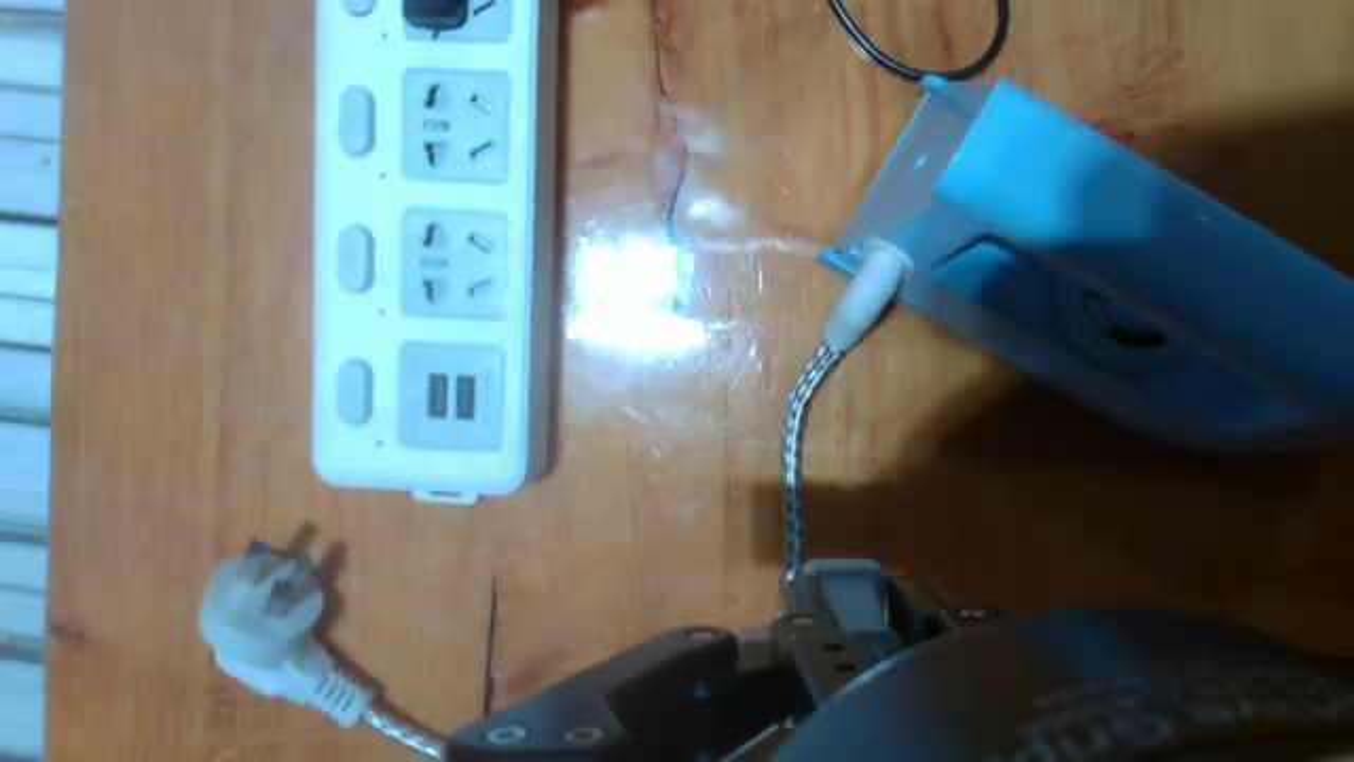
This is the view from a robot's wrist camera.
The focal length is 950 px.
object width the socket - 1.3 in
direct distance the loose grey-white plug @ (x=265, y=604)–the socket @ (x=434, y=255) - 5.1 in
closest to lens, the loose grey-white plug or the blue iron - The blue iron
